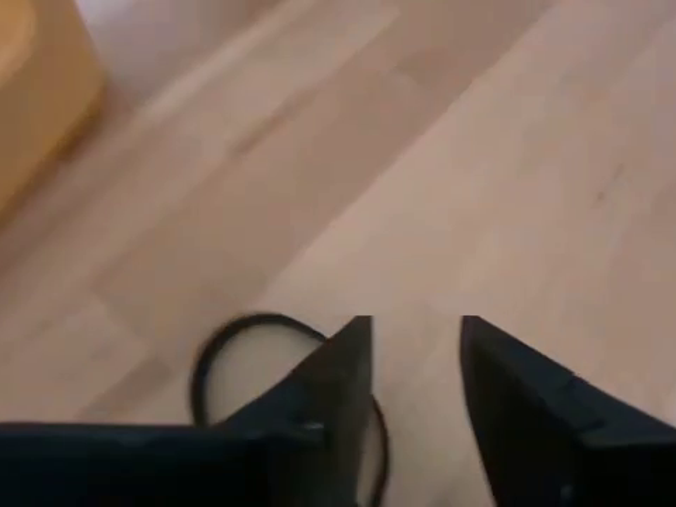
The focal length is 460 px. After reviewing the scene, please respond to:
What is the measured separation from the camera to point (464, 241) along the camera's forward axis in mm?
178

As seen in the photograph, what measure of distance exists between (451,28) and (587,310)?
140mm

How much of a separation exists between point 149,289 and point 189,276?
1.4 cm

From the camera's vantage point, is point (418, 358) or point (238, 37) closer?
point (418, 358)

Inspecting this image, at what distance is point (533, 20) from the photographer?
215 mm

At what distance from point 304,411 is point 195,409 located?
0.336ft

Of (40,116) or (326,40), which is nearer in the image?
(40,116)

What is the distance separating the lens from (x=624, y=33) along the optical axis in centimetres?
21.6

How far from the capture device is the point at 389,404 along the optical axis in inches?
6.21

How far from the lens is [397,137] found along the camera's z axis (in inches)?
7.52

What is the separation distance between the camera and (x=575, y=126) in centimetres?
19.7

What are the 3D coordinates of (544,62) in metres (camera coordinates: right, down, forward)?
(0.096, -0.089, 0.208)

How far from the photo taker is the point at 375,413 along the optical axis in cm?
15.7

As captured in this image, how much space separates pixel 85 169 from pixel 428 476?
170mm

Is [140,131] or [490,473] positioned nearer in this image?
[490,473]

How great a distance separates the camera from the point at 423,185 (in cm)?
18.5

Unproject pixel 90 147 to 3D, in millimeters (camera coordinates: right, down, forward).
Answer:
(-97, -42, 184)

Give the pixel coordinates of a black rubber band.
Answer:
[252, 369]
